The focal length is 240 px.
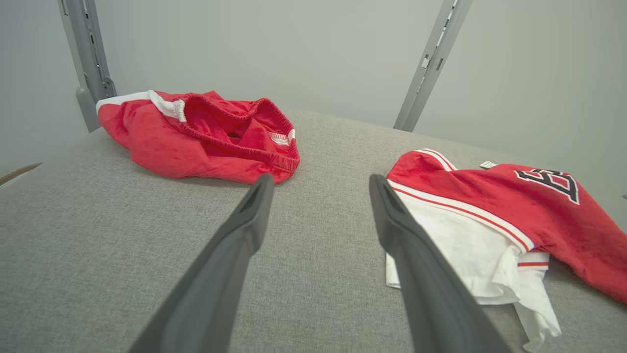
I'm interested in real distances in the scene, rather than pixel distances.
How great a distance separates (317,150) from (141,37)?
2.419 feet

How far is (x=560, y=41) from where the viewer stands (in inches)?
26.02

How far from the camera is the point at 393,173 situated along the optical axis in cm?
30.5

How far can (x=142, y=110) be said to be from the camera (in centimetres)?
27.1

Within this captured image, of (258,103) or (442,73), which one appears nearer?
(258,103)

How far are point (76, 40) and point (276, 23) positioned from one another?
546mm

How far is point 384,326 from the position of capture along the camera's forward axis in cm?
18.5

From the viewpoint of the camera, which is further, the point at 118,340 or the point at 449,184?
the point at 449,184

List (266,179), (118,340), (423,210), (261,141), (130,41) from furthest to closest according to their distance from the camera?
(130,41) > (261,141) > (423,210) > (118,340) > (266,179)

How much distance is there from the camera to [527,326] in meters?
0.199

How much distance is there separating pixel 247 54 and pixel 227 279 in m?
0.781

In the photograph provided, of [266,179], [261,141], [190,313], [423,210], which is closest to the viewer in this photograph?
[190,313]

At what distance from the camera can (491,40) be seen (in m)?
0.677

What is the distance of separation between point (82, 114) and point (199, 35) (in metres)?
0.417

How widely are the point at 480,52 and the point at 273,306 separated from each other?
86.9 centimetres

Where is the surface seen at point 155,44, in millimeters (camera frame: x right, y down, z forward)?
(-486, -382, 714)

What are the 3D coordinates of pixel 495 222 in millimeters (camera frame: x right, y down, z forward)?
(185, 54, 236)

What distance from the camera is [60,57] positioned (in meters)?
0.564

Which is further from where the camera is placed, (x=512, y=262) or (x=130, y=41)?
(x=130, y=41)

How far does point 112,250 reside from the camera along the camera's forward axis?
0.617ft

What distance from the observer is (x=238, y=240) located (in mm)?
73

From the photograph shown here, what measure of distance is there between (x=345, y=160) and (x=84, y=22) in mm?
835

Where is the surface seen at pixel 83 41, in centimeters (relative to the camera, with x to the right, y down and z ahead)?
(-64.5, -35.6, 62.9)
